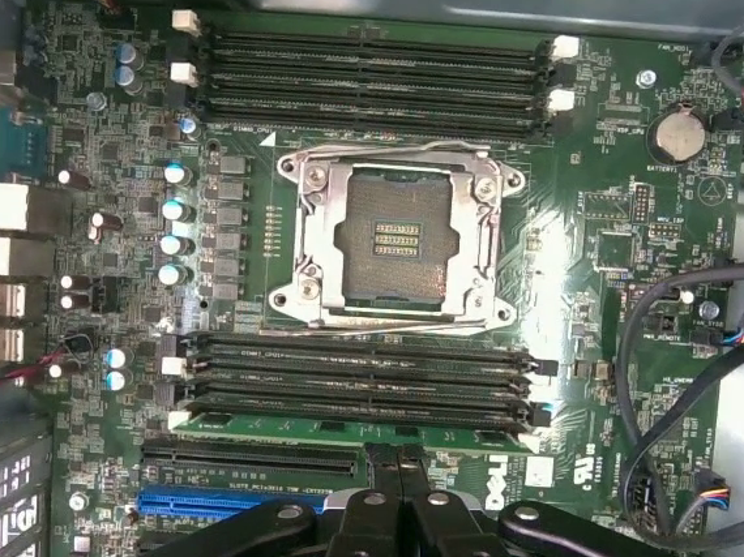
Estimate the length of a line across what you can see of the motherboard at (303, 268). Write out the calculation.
True size ≈ 29.2 cm
Edges: (51, 294), (734, 225)
Size in pixels = √((734 - 51)² + (294 - 225)²) = 686 px
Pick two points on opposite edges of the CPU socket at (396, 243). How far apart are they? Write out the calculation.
True size ≈ 7.5 cm
Edges: (395, 329), (399, 148)
Size in pixels = √((399 - 395)² + (329 - 148)²) = 181 px
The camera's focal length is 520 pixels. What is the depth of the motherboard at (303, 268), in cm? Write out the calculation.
Distance = focal length × true size / size in pixels = 520 × 29.2 / 686 = 22.1 cm
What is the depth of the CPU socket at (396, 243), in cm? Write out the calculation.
Distance = focal length × true size / size in pixels = 520 × 7.5 / 181 = 21.5 cm
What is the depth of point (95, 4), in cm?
21.2
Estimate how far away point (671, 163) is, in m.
0.212
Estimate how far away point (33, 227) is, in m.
0.191
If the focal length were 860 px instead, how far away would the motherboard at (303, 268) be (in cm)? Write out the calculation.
Distance = focal length × true size / size in pixels = 860 × 29.2 / 686 = 36.6 cm
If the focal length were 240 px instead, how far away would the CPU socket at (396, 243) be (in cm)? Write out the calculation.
Distance = focal length × true size / size in pixels = 240 × 7.5 / 181 = 9.9 cm
